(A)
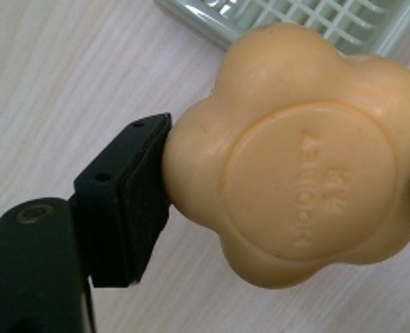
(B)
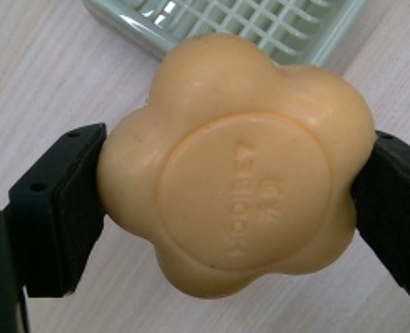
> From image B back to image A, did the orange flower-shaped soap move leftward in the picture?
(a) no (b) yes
(a) no
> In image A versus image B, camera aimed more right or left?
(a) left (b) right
(a) left
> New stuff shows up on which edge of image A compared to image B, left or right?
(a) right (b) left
(b) left
